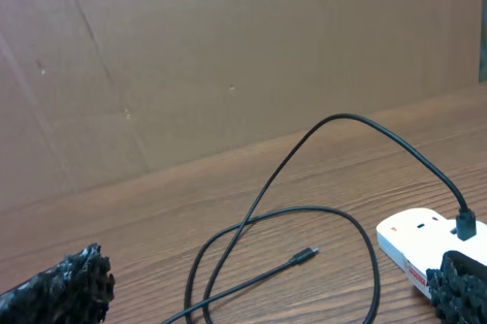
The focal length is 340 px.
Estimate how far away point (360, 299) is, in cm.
29.1
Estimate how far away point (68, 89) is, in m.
0.558
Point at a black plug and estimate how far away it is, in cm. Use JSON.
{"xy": [464, 220], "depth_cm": 25.9}
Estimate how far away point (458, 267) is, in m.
0.086
